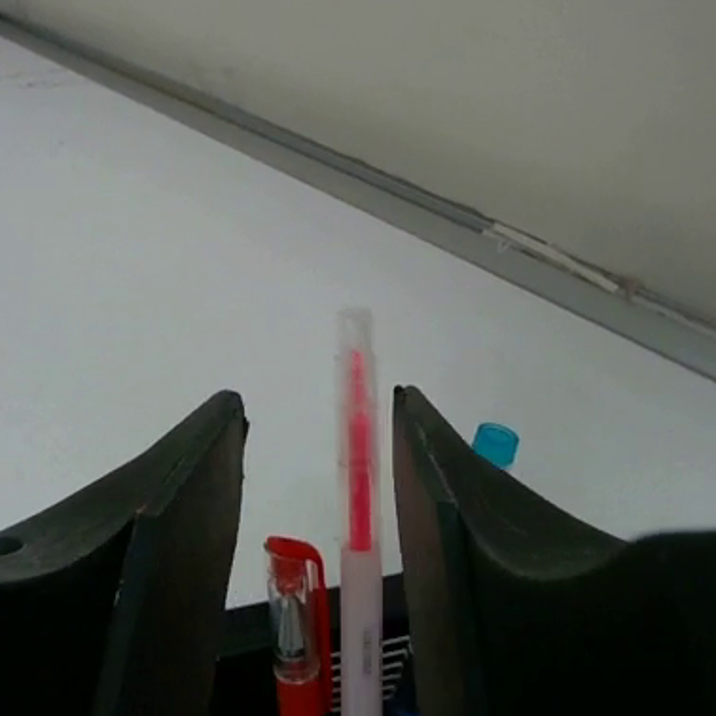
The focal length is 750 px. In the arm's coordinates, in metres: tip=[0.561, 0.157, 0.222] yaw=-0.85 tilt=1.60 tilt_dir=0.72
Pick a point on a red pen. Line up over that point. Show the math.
Red pen: at (296, 567)
Spot straight below the gripper: (408, 679)
Error right in the picture ≈ -0.013 m
Error up in the picture ≈ -0.015 m (measured parallel to the ground, though from here the point appears above the landing spot)
Picture right, in the arm's axes = (cos(yaw), sin(yaw)) = (cos(-0.85), sin(-0.85)) = (0.660, -0.751)
Picture up, in the arm's axes = (-sin(yaw), cos(yaw)) = (0.751, 0.660)
Move = error right × picture right + error up × picture up = -0.013 × (0.660, -0.751) + (-0.015) × (0.751, 0.660) = (-0.020, 0.000) m
Goal = tip + move = (0.561, 0.157) + (-0.020, 0.000) = (0.541, 0.157) m
Distance to move = √((-0.020)² + 0.000²) = 0.02000 m
Lined up already (within 0.02 m)? 0.02000 ≥ 0.02, so no
